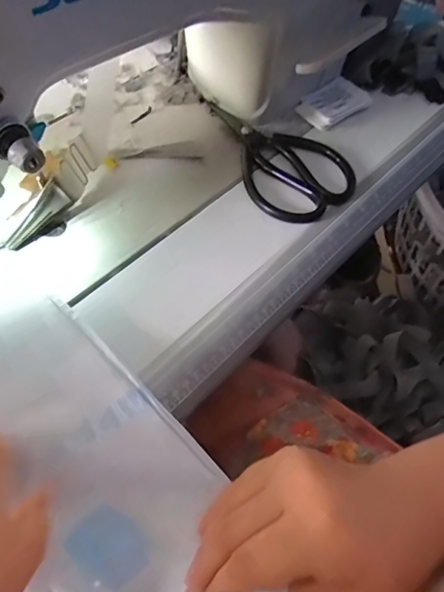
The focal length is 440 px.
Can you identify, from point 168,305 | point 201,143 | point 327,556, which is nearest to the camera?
point 327,556

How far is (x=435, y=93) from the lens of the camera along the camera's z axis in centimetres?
50.6

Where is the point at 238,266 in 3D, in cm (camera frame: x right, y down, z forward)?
(1.4, -2.5, 37.3)

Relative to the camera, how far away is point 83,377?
0.303 metres

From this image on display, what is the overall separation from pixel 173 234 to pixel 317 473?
0.771 feet

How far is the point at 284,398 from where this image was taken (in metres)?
0.486

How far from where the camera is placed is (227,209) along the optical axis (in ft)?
1.325

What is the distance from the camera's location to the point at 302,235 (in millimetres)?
394

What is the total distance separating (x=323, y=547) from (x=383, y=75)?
499mm

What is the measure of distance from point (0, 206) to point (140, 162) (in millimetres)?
132

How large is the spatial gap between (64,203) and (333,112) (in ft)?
0.945

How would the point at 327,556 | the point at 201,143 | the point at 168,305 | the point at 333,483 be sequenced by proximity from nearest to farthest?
the point at 327,556 → the point at 333,483 → the point at 168,305 → the point at 201,143

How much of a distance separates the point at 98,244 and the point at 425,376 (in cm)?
49.1

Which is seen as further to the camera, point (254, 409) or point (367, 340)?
point (367, 340)

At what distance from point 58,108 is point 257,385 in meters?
0.360

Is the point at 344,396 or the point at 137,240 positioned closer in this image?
the point at 137,240

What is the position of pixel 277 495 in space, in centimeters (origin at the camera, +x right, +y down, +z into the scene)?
(2.6, 9.6, 21.1)

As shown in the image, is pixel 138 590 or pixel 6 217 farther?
pixel 6 217

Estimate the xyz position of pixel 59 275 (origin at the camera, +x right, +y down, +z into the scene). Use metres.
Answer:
(-0.131, -0.016, 0.357)

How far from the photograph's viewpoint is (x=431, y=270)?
67.4cm

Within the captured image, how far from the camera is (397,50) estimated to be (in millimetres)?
501

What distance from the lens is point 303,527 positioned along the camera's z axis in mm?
201

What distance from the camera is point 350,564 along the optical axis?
0.646 feet
